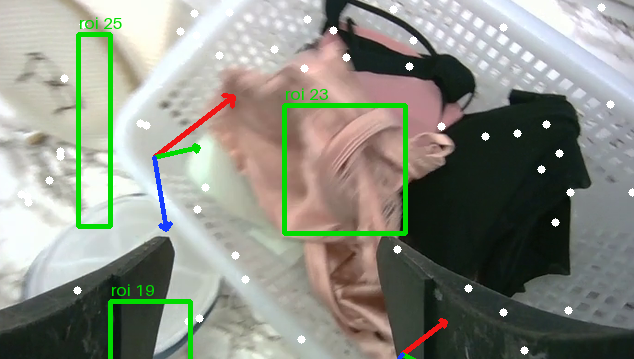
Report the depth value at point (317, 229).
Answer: 0.298 m.
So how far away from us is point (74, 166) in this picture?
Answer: 0.385 m.
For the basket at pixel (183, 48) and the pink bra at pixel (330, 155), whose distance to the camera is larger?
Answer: The basket.
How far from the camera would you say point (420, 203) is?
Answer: 0.280 m.
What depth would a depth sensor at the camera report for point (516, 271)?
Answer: 0.291 m.
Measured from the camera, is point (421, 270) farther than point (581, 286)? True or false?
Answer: False.
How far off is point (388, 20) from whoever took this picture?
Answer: 0.339 m.
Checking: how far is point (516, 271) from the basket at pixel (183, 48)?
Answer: 0.290 m.
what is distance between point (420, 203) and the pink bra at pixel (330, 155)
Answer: 0.083 m.
